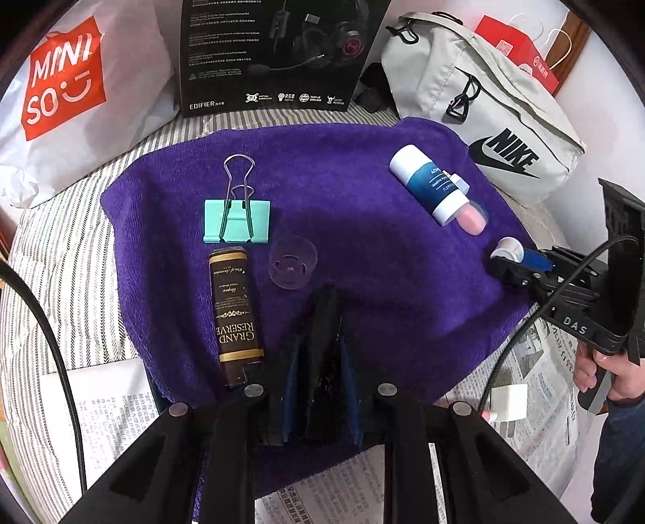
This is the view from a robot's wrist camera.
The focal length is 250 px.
Measure the point at 478,261 to the point at 417,322, straight line. I need it in cm. No need to be exact. 10 centimeters
Work out how far the point at 517,257 is from the camera's viewpoint. I need it in cm. No need to be exact. 17 centimeters
The point at 190,111 vs the point at 422,287: is the first one farther from the camera? yes
